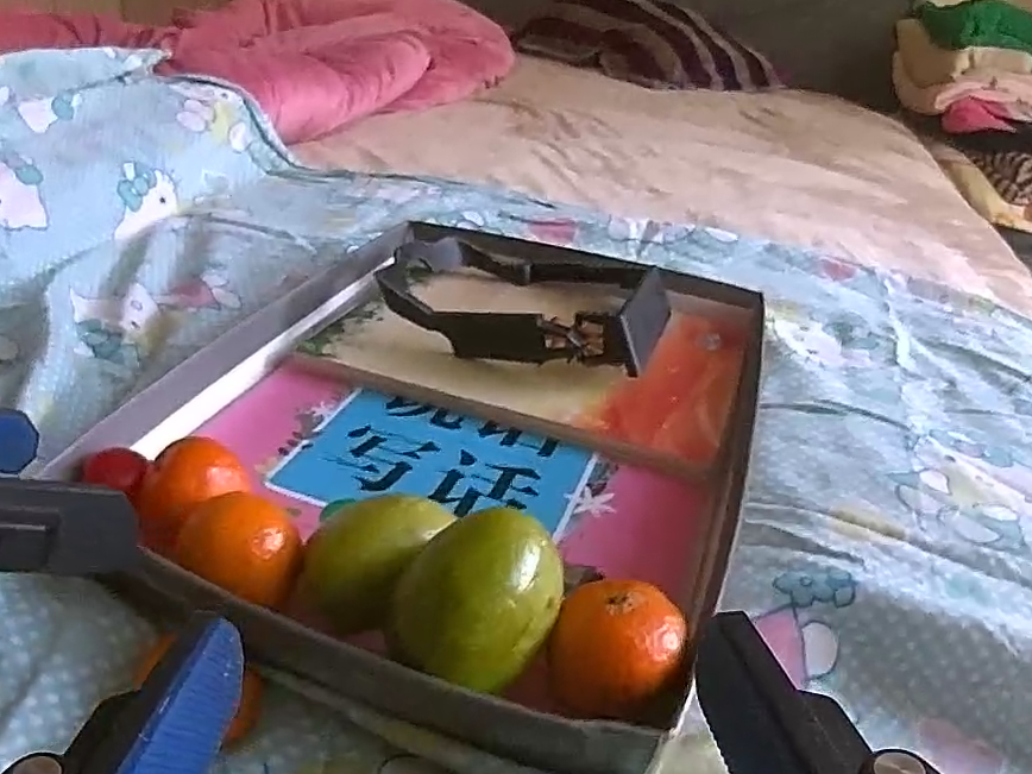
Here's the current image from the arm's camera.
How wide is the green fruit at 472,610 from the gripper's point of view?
about 4.0 cm

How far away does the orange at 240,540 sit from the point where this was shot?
about 20.5 cm

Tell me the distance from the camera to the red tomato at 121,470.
about 24.4 cm

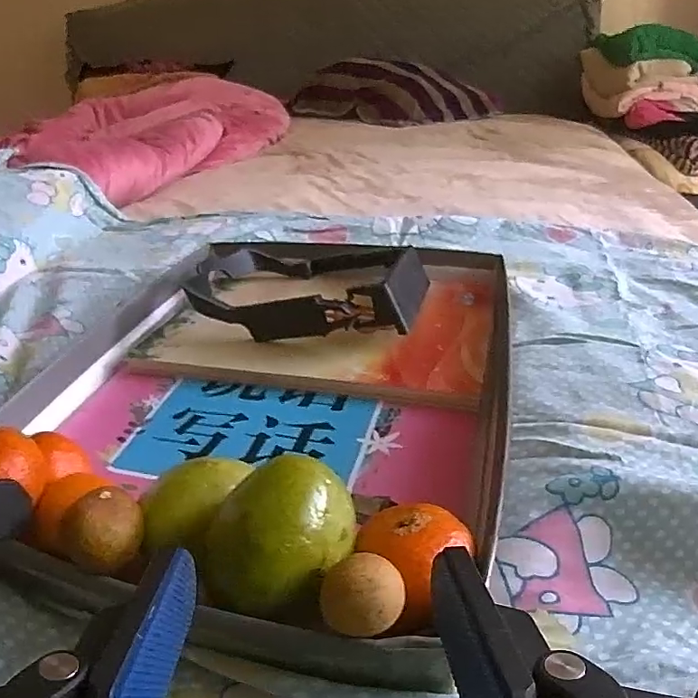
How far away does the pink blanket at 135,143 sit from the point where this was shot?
about 75.7 cm

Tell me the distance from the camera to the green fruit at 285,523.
about 14.8 cm

